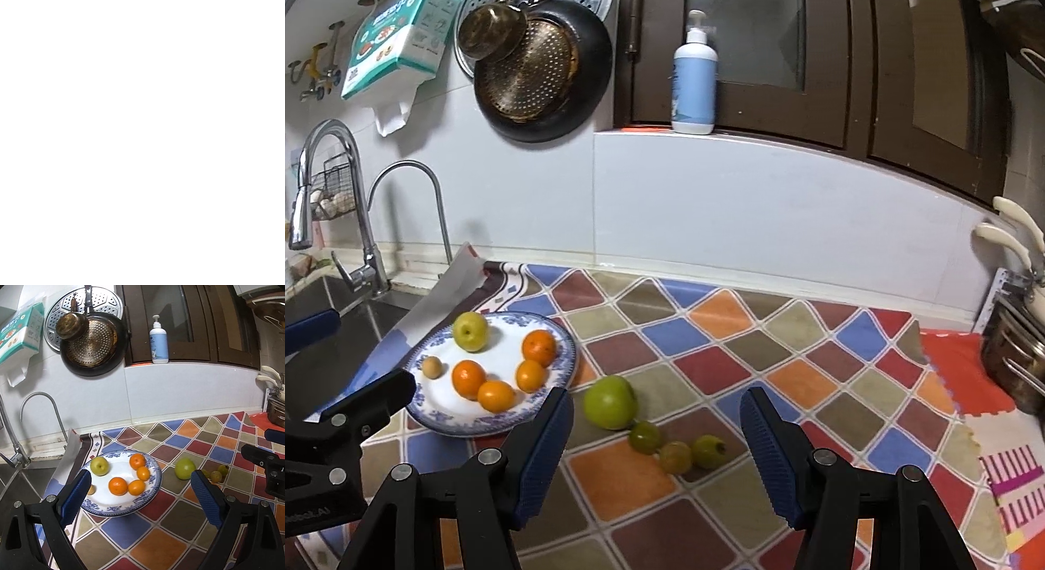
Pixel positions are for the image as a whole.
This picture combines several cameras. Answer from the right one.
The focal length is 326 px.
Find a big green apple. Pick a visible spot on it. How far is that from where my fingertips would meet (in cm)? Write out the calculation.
Where the fingertips would meet: at (658, 393), depth ≈ 12.9 cm
Big green apple: at (610, 402), depth ≈ 26.3 cm
Ahead = object depth - fingertip depth = 26.3 - 12.9 = 13.4 cm
Right of the fingertips ≈ -4.0 cm
Down from the fingertips ≈ 4.6 cm
Distance = √(ahead² + right² + down²) = √(13.4² + (-4.0)² + 4.6²) = 14.7 cm
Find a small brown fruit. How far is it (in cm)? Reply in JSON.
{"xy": [432, 366], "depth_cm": 29.8}
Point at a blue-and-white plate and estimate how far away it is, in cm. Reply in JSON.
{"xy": [567, 357], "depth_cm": 34.7}
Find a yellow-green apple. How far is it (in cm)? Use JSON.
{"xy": [470, 331], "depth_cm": 33.8}
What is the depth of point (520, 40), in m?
0.300
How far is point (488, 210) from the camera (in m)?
0.489
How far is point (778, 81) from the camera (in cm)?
38.3
